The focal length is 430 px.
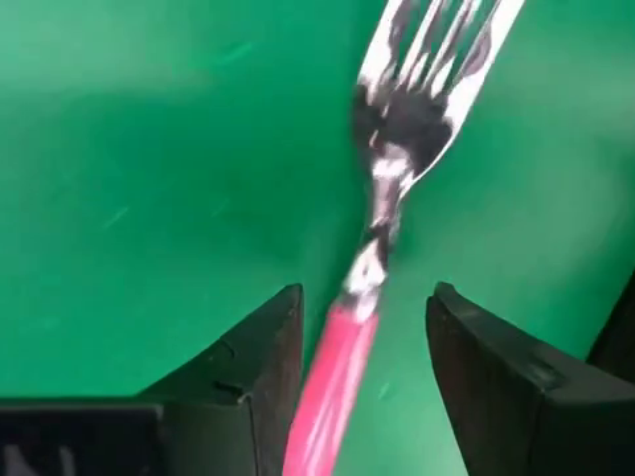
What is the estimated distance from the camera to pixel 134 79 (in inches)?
3.95

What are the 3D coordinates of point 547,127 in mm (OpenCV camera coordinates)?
(60, -29, 109)

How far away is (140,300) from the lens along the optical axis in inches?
5.01

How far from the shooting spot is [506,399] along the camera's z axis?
6.5 cm

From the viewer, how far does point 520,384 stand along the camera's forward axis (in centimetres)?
6.1

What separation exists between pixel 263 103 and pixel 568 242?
9.5 centimetres

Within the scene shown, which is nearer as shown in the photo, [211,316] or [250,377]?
[250,377]

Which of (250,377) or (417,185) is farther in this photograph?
(417,185)

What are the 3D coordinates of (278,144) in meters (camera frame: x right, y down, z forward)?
(-0.010, -0.023, 0.108)

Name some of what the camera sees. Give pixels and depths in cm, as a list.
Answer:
- tines [422, 79]: 10.1 cm

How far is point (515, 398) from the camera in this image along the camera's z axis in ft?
0.20

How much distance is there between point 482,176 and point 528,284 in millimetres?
41

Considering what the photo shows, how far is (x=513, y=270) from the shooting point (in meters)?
0.13

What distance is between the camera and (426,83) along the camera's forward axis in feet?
0.33

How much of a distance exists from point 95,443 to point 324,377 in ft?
0.30

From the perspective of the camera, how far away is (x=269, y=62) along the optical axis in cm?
10.0

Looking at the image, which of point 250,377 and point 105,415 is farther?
point 250,377

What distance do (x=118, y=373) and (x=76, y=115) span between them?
8.1 centimetres
